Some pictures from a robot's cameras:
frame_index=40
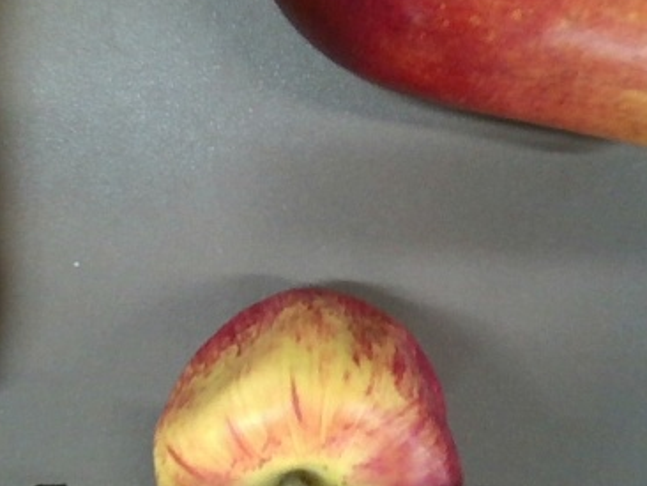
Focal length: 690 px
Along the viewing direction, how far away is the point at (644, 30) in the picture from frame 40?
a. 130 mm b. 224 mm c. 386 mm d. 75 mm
a
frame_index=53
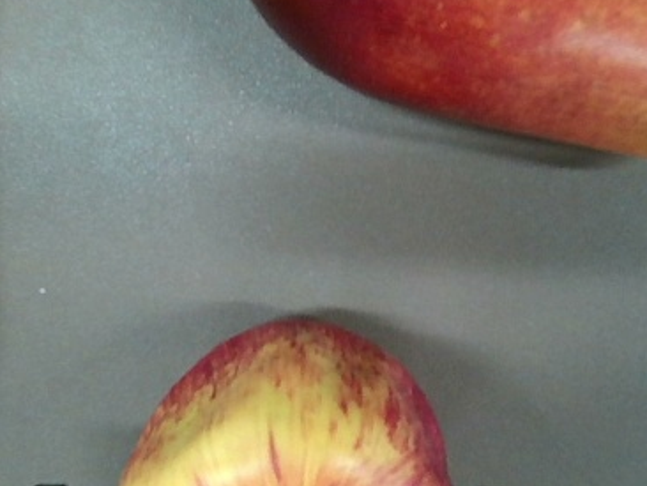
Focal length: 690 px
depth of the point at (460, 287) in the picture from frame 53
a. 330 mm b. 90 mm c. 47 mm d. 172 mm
d
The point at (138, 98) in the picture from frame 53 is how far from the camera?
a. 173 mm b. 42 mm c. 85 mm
a
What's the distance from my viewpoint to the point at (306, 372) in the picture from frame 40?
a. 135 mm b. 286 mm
a
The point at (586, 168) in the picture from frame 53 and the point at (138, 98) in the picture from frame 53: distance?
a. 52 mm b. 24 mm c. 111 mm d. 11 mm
c
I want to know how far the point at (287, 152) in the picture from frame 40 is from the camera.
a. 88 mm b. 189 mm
b
